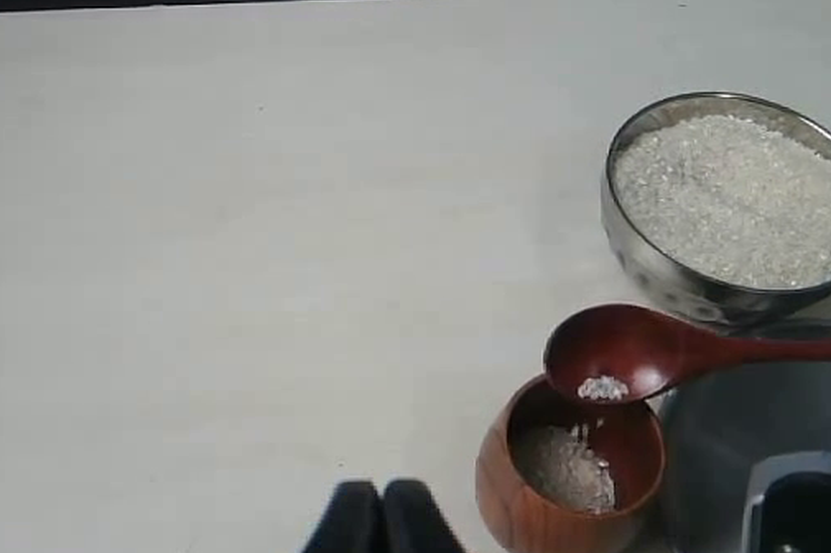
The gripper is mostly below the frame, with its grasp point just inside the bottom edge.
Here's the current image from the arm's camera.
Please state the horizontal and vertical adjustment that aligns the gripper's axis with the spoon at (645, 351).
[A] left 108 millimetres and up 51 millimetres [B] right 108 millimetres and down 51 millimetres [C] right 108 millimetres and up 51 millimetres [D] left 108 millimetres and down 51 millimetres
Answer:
B
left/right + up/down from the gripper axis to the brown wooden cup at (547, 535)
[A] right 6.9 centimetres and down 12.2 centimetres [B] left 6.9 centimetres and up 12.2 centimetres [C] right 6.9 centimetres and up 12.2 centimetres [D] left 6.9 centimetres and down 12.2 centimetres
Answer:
A
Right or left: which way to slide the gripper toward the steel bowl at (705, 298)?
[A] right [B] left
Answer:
A
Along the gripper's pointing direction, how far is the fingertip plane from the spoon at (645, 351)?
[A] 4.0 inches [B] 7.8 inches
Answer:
B
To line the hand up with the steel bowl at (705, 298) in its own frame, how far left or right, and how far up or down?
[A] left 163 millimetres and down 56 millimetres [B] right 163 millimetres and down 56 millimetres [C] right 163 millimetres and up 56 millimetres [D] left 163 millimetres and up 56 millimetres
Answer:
B
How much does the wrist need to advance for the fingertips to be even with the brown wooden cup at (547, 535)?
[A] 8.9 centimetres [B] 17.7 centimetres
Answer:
B
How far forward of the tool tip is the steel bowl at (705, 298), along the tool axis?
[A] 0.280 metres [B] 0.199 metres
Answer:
A
